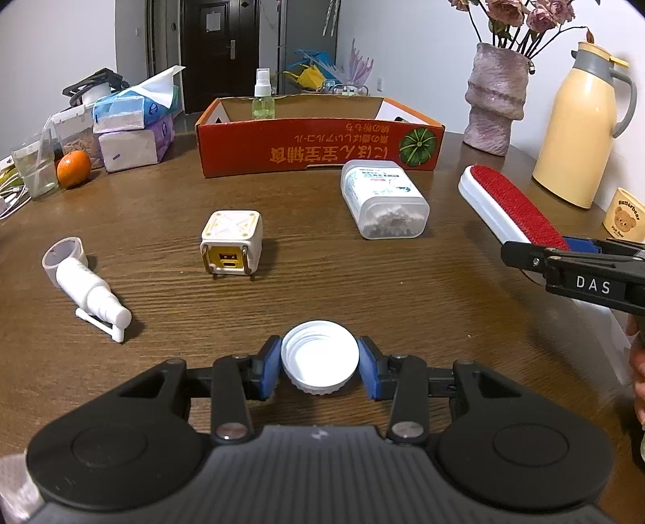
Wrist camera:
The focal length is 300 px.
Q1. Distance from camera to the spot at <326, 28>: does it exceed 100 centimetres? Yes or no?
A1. Yes

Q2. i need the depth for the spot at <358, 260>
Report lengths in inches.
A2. About 9.6 inches from the camera.

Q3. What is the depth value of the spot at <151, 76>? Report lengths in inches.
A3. Roughly 100.3 inches from the viewpoint.

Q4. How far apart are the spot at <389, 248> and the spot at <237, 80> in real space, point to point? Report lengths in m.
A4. The distance is about 4.713 metres.

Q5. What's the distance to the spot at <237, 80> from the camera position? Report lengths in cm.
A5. It's roughly 379.0 centimetres from the lens.

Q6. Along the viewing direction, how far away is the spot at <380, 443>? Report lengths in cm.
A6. Maybe 5.5 centimetres.

